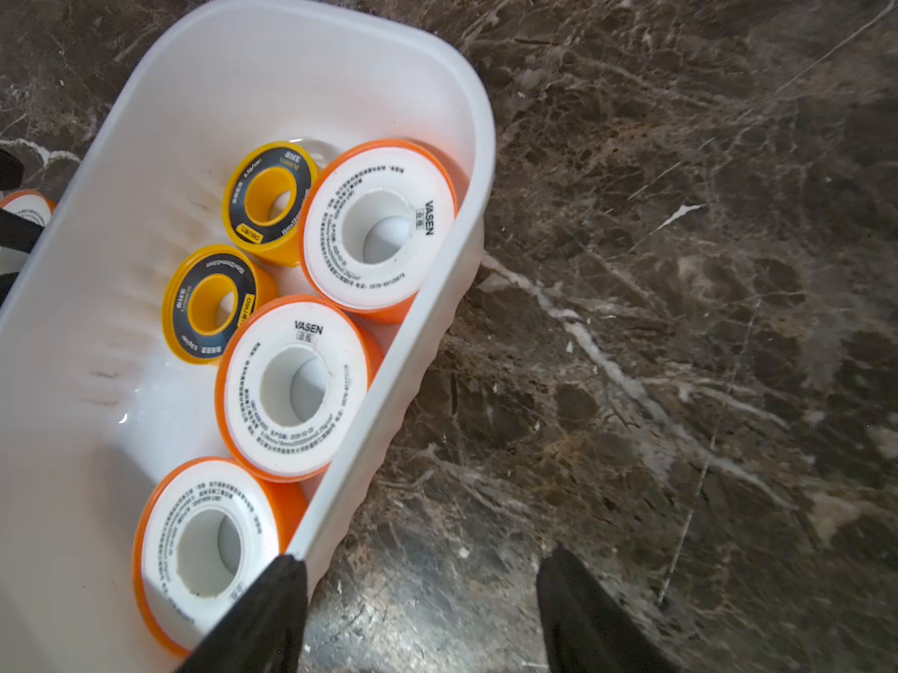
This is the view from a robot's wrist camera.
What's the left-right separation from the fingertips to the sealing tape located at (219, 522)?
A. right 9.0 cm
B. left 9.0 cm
B. left 9.0 cm
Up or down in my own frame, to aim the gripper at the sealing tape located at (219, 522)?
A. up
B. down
B. down
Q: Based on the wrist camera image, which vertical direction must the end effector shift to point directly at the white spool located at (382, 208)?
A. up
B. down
A. up
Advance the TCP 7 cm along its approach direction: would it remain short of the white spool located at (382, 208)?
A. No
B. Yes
B. Yes
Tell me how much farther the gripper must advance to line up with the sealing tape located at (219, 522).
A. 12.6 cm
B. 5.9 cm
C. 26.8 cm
B. 5.9 cm
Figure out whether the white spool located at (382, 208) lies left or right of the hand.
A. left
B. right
A. left
